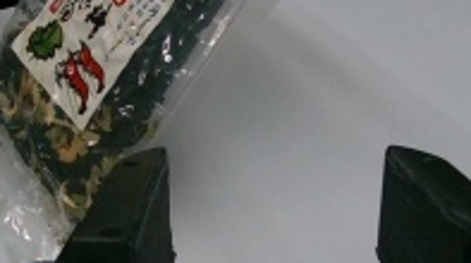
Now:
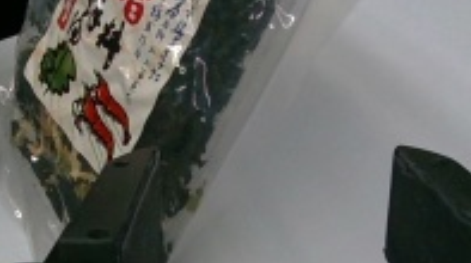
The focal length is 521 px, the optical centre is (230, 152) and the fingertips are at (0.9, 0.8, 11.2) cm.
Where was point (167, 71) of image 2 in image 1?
[142, 38]
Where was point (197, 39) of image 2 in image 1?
[168, 16]
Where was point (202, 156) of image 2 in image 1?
[160, 97]
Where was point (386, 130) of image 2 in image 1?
[318, 99]
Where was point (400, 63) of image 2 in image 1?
[321, 47]
